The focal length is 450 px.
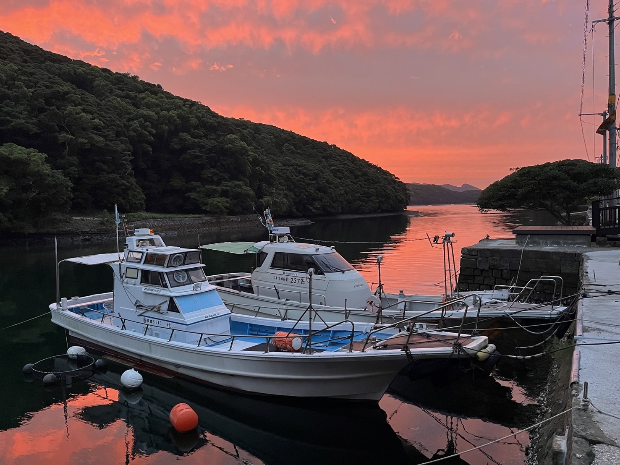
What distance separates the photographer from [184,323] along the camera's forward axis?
1097 centimetres

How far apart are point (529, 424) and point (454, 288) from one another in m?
11.9

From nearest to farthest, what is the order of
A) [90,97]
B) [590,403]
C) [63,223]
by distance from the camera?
[590,403] < [63,223] < [90,97]

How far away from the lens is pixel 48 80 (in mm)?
56500

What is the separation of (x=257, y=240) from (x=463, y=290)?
29242mm

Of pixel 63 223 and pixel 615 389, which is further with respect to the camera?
pixel 63 223

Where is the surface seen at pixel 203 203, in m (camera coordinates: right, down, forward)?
(-15.29, -4.20, 64.38)

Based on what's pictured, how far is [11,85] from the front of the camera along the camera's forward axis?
50344 mm

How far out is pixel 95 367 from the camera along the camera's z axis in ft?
39.0

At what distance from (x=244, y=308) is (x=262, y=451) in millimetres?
6884

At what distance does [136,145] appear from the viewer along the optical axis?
206 feet

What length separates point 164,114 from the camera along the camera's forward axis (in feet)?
220

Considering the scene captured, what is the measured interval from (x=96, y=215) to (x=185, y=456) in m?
46.7

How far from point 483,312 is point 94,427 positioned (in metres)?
9.77

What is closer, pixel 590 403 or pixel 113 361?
pixel 590 403

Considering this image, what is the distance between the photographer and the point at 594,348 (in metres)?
7.28

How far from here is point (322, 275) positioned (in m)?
14.0

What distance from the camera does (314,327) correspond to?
11.5 m

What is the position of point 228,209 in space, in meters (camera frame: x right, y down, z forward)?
(-12.09, -3.46, 66.38)

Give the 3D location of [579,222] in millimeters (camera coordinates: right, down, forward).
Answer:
(24745, -907, 41125)

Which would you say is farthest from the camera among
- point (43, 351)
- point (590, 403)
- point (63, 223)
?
point (63, 223)

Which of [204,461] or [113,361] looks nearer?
[204,461]

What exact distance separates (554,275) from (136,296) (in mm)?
14451
